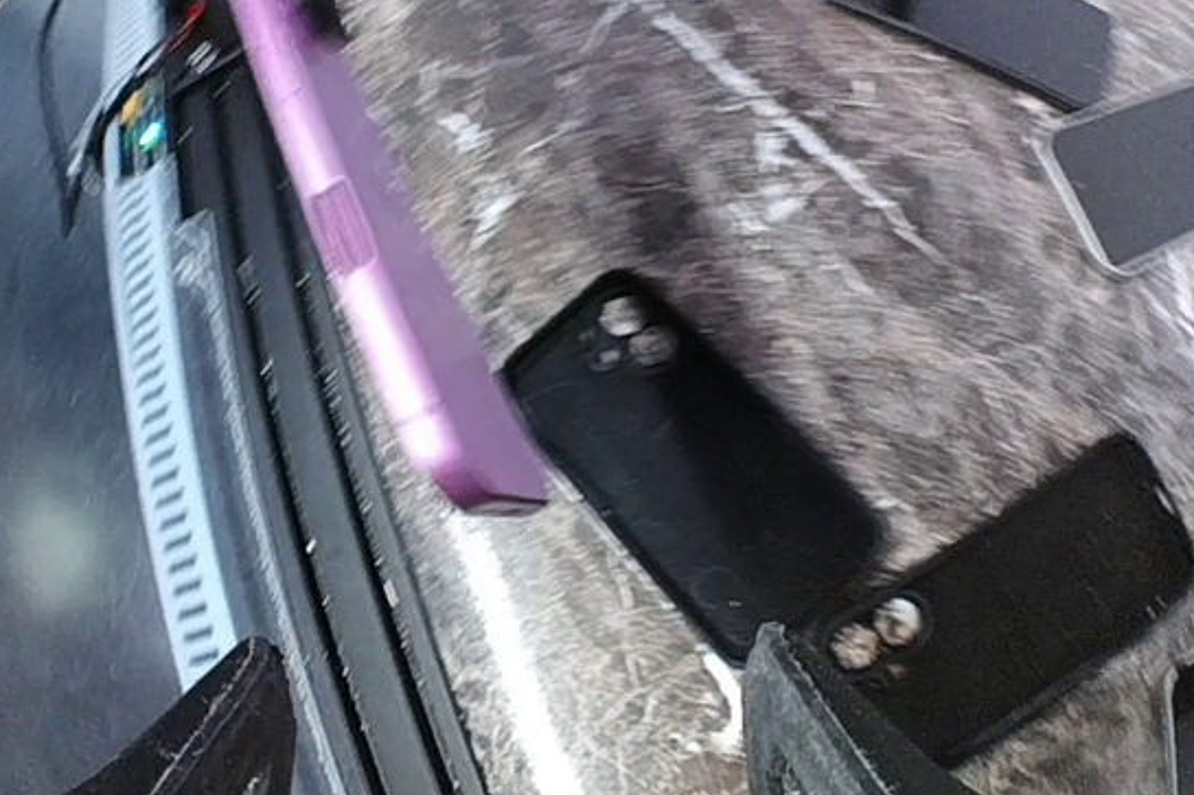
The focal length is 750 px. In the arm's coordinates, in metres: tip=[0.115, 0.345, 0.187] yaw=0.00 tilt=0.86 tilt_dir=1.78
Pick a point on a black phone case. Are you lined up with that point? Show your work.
Black phone case: at (1041, 594)
Going straight down, the gripper lands at: (636, 622)
Offset right in the picture ≈ 0.152 m
Offset up in the picture ≈ -0.007 m, ignoring height (the point only appears above the landing spot because of the viewpoint)
Picture right, in the arm's axes = (cos(yaw), sin(yaw)) = (cos(0.00), sin(0.00)) = (1.000, 0.000)
Picture up, in the arm's axes = (-sin(yaw), cos(yaw)) = (0.000, 1.000)
Move = offset right × picture right + offset up × picture up = 0.152 × (1.000, 0.000) + (-0.007) × (0.000, 1.000) = (0.152, -0.007) m
Goal = tip + move = (0.115, 0.345) + (0.152, -0.007) = (0.267, 0.338) m
Distance to move = √(0.152² + (-0.007)²) = 0.152 m
Lined up (within 0.02 m)? 0.152 ≥ 0.02, so no
